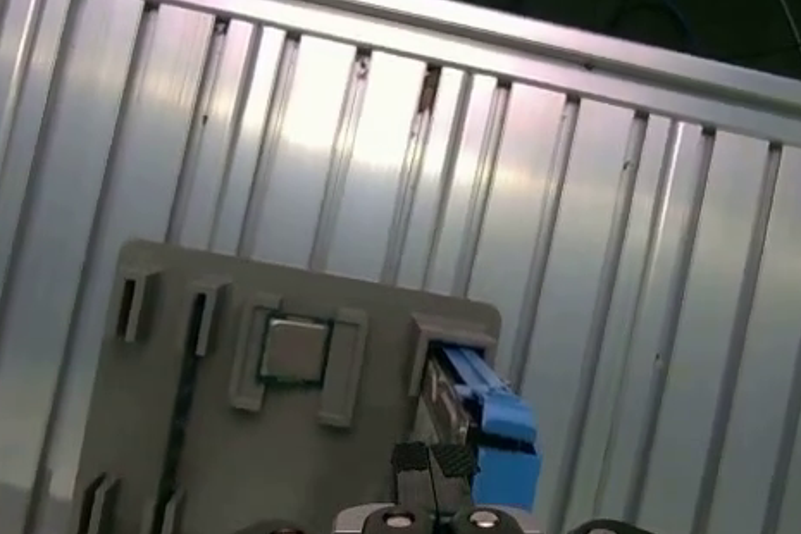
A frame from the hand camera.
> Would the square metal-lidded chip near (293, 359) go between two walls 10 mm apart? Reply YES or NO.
NO.
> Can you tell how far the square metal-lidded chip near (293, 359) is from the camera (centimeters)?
35.5
